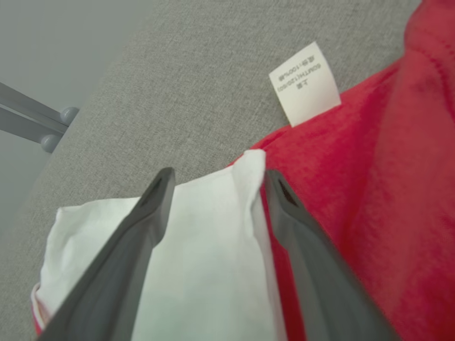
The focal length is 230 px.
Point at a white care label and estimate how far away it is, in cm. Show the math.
Location: (302, 79)
Edges: (291, 57), (319, 113)
Size in the image = sqrt((319 - 291)**2 + (113 - 57)**2) = 63 px
Physical size ~ 3.1 cm
Depth = focal length * physical size / size in the image = 230 * 3.1 / 63 = 11.3 cm
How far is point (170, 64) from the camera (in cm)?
18.2
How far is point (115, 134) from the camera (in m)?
0.180
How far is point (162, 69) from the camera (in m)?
0.185
